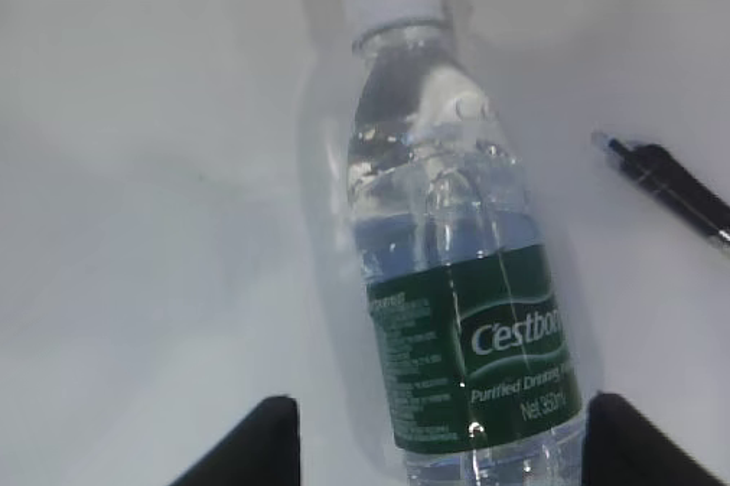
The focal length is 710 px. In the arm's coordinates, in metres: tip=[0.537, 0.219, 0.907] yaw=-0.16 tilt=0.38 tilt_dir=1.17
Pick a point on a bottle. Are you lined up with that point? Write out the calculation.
Bottle: pixel (473, 351)
Spot straight below the gripper: (410, 366)
Error right in the picture ≈ 0.017 m
Error up in the picture ≈ 0.005 m
Picture right, in the arm's axes = (cos(yaw), sin(yaw)) = (cos(-0.16), sin(-0.16)) = (0.987, -0.159)
Picture up, in the arm's axes = (-sin(yaw), cos(yaw)) = (0.159, 0.987)
Move = error right × picture right + error up × picture up = 0.017 × (0.987, -0.159) + 0.005 × (0.159, 0.987) = (0.018, 0.002) m
Goal = tip + move = (0.537, 0.219) + (0.018, 0.002) = (0.555, 0.221) m
Length of the move = √(0.018² + 0.002²) = 0.018 m
Lined up (within 0.02 m)? 0.018 < 0.02, so yes
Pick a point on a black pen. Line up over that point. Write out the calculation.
Black pen: pixel (649, 166)
Spot straight below the gripper: (410, 366)
Error right in the picture ≈ 0.091 m
Error up in the picture ≈ 0.066 m
Picture right, in the arm's axes = (cos(yaw), sin(yaw)) = (cos(-0.16), sin(-0.16)) = (0.987, -0.159)
Picture up, in the arm's axes = (-sin(yaw), cos(yaw)) = (0.159, 0.987)
Move = error right × picture right + error up × picture up = 0.091 × (0.987, -0.159) + 0.066 × (0.159, 0.987) = (0.100, 0.051) m
Goal = tip + move = (0.537, 0.219) + (0.100, 0.051) = (0.637, 0.270) m
Length of the move = √(0.100² + 0.051²) = 0.112 m
Lined up before moving (within 0.02 m)? 0.112 ≥ 0.02, so no
